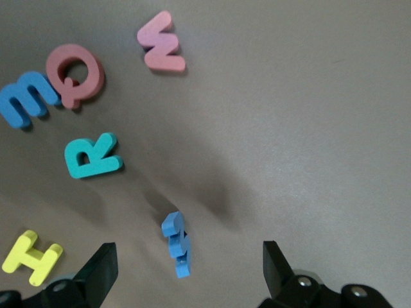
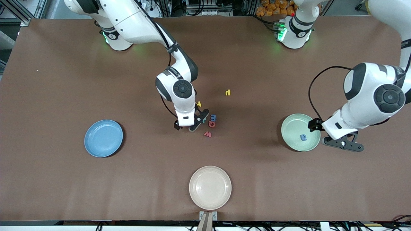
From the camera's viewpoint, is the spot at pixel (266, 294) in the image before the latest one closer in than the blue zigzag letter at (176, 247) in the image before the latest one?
Nope
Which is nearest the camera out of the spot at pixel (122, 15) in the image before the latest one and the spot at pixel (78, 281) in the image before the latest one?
The spot at pixel (78, 281) in the image before the latest one is closest.
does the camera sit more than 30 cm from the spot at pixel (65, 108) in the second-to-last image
Nope
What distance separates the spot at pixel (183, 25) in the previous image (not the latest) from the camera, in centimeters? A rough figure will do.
I'd estimate 16 cm.
